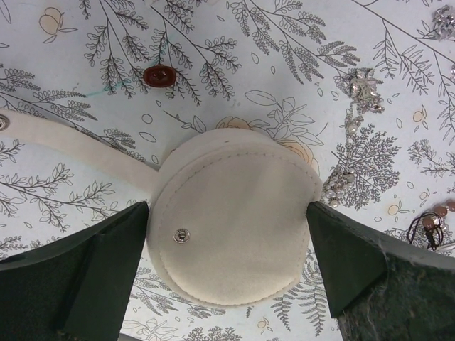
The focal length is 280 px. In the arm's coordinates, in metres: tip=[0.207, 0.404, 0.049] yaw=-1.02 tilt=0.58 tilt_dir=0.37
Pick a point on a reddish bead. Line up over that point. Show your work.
Reddish bead: at (158, 76)
Spot straight below the gripper: (228, 208)
Gap right in the picture ≈ -0.036 m
Gap up in the picture ≈ 0.068 m
Picture right, in the arm's axes = (cos(yaw), sin(yaw)) = (cos(-1.02), sin(-1.02)) = (0.523, -0.852)
Picture up, in the arm's axes = (-sin(yaw), cos(yaw)) = (0.852, 0.523)
Move = gap right × picture right + gap up × picture up = -0.036 × (0.523, -0.852) + 0.068 × (0.852, 0.523) = (0.039, 0.066) m
New position = tip + move = (0.207, 0.404) + (0.039, 0.066) = (0.246, 0.470) m
Length of the move = √(0.039² + 0.066²) = 0.077 m
Lined up before moving (within 0.02 m)? 0.077 ≥ 0.02, so no
